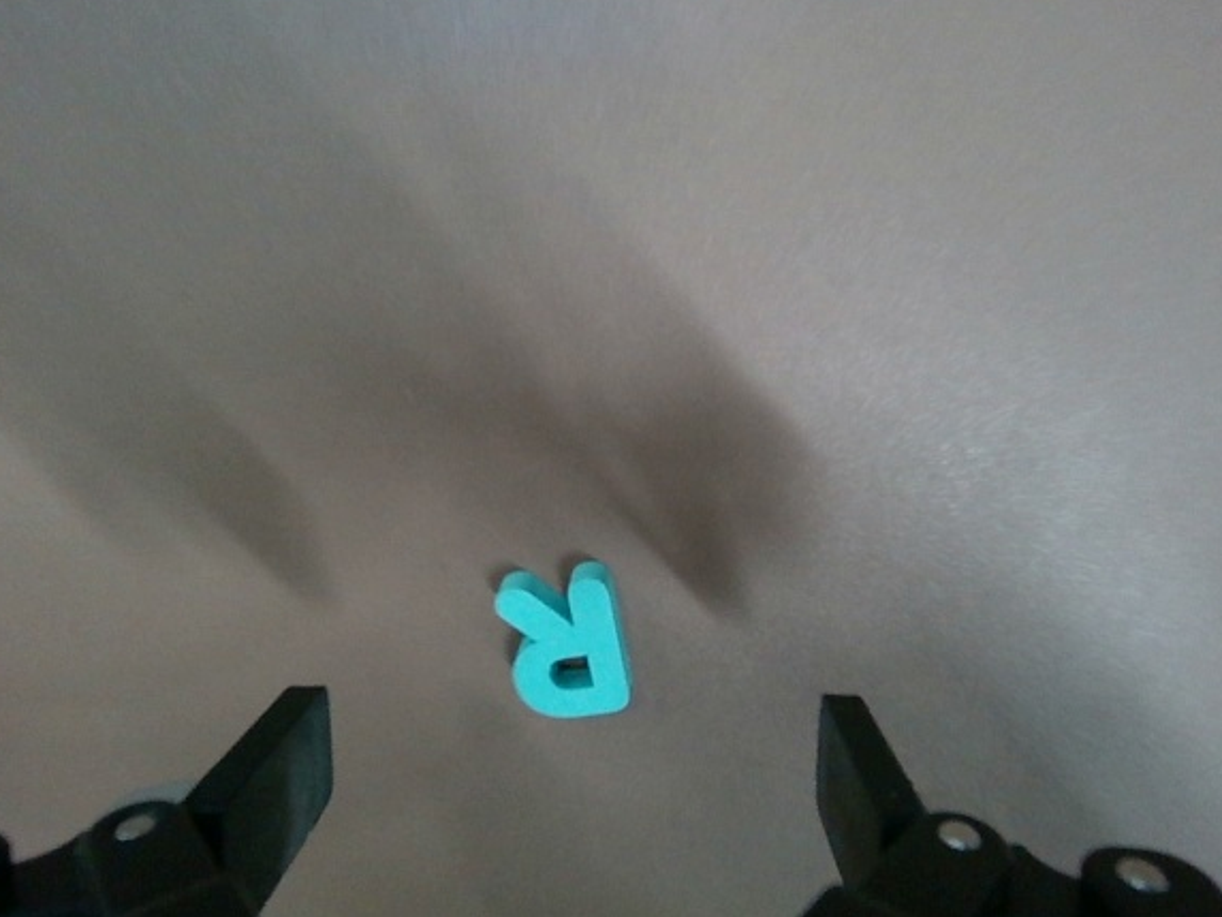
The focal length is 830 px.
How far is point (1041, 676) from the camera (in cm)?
18.8
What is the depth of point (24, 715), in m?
0.203
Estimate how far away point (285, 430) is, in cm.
18.0
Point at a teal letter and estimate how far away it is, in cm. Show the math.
Location: (571, 674)
Edge pixels: (552, 587), (578, 717)
Apparent size = sqrt((578 - 552)^2 + (717 - 587)^2) = 133 px
Actual size ≈ 3.0 cm
Distance from the camera = focal length * actual size / apparent size = 830 * 3.0 / 133 = 18.7 cm
